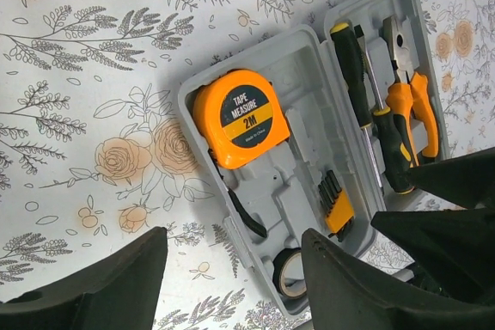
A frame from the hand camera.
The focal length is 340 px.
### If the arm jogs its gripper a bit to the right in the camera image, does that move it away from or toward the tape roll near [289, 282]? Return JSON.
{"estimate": "toward"}

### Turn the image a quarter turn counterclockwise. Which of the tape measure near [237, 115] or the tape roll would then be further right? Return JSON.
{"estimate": "the tape roll"}

